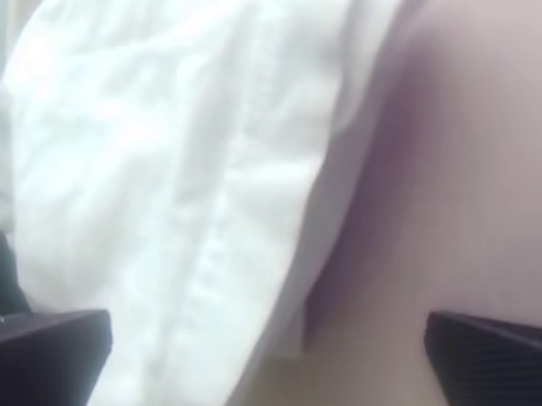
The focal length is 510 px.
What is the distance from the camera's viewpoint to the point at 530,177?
0.091 meters

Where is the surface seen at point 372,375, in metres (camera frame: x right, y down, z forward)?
(0.028, 0.048, 0.134)

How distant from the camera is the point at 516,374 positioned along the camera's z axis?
71mm

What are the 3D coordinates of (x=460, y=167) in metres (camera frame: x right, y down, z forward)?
(0.041, -0.008, 0.105)

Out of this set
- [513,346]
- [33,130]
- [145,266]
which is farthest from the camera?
[33,130]

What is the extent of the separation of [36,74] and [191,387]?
116 millimetres

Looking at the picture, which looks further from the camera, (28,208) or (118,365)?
(28,208)

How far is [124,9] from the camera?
11.5cm

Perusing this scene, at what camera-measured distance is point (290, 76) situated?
0.278 ft

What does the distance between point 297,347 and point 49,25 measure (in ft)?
0.440

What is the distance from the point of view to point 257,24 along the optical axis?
3.37 inches

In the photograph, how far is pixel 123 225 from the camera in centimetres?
12.3

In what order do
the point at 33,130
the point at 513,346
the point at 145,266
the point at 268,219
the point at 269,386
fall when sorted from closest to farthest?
the point at 513,346, the point at 268,219, the point at 145,266, the point at 33,130, the point at 269,386

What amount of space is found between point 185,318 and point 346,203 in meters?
0.041

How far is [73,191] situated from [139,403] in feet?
0.204

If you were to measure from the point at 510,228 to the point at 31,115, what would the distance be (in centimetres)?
14.8

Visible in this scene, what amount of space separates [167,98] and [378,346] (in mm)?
83

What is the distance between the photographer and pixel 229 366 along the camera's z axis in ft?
0.320

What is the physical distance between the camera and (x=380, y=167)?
0.124 metres

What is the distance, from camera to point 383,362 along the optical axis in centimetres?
13.0

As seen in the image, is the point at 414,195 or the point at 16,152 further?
the point at 16,152

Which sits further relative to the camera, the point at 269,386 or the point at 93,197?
the point at 269,386

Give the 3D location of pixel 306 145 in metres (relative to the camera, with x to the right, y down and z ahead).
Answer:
(0.006, -0.010, 0.087)
